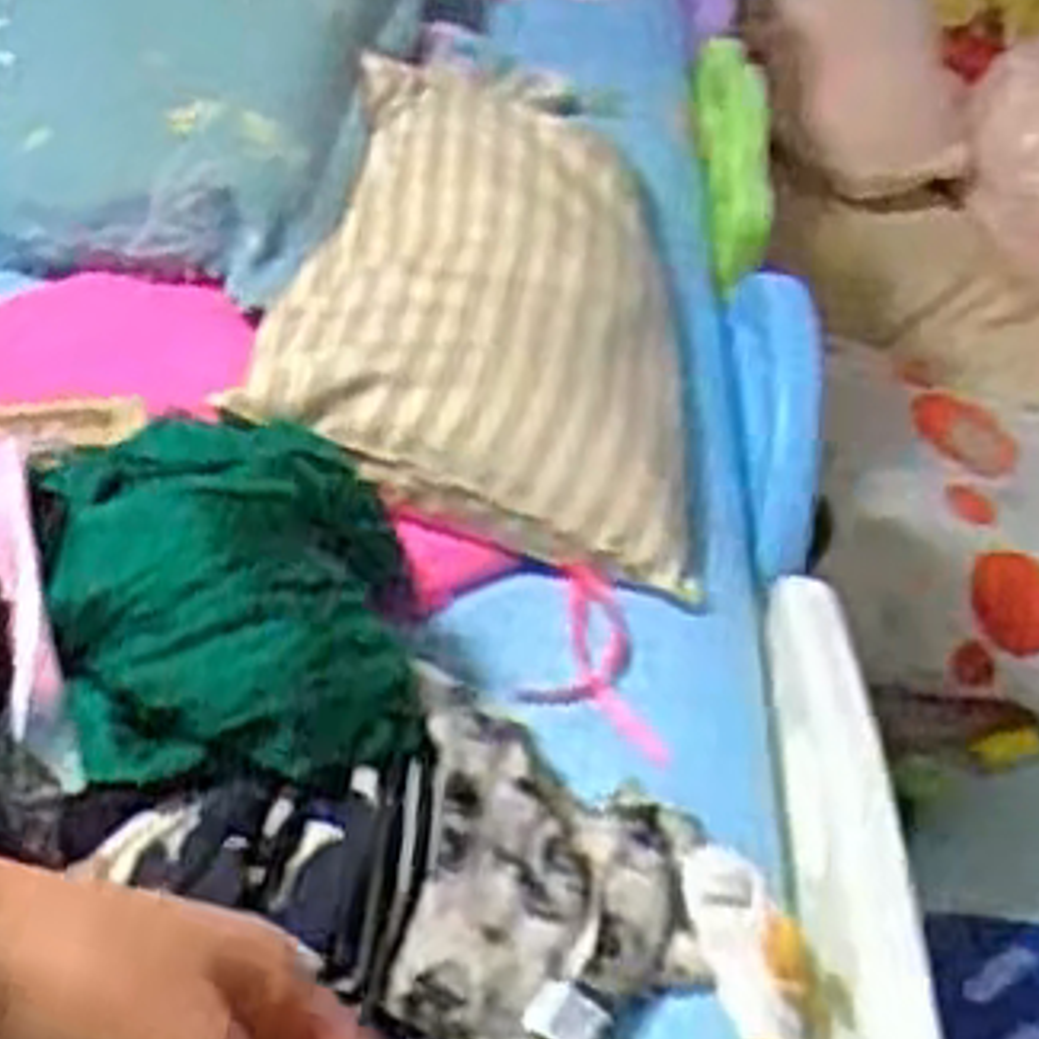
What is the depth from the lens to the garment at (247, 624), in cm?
104.6
